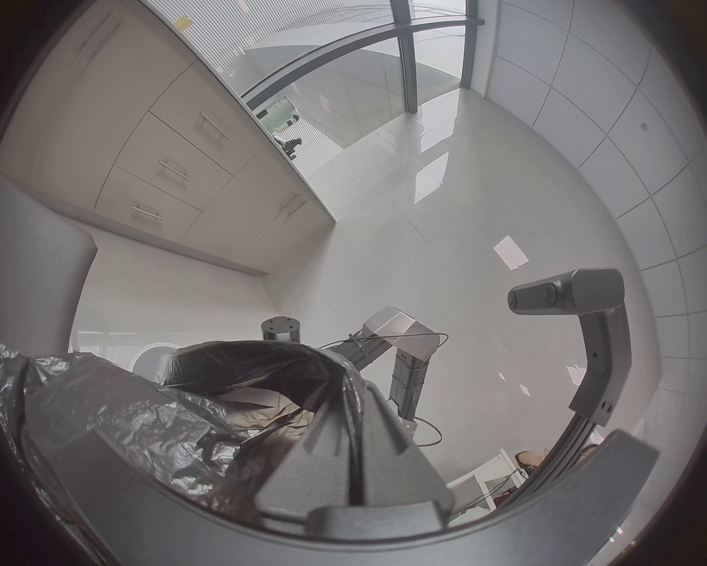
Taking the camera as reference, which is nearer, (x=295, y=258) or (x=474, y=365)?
(x=474, y=365)

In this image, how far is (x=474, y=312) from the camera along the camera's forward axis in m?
1.070

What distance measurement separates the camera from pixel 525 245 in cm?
101.5

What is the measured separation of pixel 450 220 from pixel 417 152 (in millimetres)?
677

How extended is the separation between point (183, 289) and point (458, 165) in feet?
6.468

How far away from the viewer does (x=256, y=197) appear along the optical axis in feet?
2.773

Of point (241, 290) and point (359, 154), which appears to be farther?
point (359, 154)

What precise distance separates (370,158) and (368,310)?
48.98 inches

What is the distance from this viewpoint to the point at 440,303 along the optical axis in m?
1.139

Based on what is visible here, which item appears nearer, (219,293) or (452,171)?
(219,293)

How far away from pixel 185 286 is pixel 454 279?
1.546 metres

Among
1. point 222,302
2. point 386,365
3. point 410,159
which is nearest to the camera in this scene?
point 222,302

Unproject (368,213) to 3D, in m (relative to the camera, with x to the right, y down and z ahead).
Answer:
(0.118, -0.516, 1.355)

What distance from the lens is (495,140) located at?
1149mm

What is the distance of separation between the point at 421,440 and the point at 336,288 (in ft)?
3.980

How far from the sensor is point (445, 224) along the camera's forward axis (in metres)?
1.195

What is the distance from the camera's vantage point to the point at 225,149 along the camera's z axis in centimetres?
56.0

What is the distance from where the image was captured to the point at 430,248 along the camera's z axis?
1203 millimetres

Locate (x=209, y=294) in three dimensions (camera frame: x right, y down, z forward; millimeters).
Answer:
(-790, 62, 901)

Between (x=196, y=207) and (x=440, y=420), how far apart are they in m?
1.818

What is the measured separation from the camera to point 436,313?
44.82 inches

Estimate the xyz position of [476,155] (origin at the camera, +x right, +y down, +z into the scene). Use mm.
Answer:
(999, -1032, 1185)

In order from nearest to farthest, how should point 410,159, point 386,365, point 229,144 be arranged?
point 229,144 < point 386,365 < point 410,159
